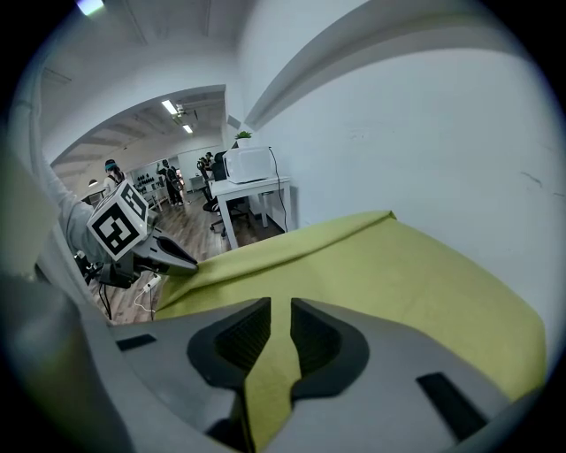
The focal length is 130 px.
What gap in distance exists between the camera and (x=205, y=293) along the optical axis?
0.194m

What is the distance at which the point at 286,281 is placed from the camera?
0.203m

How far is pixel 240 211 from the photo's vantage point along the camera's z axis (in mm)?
2148

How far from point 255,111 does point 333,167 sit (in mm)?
1185

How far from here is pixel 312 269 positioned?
218 mm

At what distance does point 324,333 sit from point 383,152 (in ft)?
2.036

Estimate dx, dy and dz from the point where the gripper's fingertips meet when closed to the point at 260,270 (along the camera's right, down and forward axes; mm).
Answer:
(-33, 18, 123)

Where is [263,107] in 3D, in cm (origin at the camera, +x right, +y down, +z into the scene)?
(-20.0, -122.6, 104.8)

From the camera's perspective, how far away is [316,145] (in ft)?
2.395

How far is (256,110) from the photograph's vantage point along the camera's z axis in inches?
43.06

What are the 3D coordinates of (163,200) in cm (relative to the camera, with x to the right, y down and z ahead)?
(-478.8, -119.3, 420.4)

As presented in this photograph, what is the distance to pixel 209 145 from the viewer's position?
454.8cm

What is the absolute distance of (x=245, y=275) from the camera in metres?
0.222

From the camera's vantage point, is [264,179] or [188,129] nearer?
[264,179]

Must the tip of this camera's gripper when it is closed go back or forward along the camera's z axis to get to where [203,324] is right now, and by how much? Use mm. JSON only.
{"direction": "back", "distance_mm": 47}

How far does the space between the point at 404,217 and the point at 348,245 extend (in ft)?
1.223

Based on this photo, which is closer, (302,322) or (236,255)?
(302,322)

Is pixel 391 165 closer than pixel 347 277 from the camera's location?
No

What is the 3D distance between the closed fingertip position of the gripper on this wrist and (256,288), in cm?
10.5

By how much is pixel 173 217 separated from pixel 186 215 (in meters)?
0.423

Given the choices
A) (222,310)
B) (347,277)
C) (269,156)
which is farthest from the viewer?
(269,156)

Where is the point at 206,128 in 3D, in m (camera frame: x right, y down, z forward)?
(-3.107, -4.118, 4.200)

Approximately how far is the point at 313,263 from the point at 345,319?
0.538 ft

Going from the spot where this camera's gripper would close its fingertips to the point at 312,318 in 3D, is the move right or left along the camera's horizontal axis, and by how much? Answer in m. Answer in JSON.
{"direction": "right", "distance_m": 0.026}

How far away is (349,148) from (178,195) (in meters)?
5.174

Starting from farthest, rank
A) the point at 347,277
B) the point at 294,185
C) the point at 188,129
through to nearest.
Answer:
1. the point at 188,129
2. the point at 294,185
3. the point at 347,277

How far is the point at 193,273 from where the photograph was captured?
21.8cm
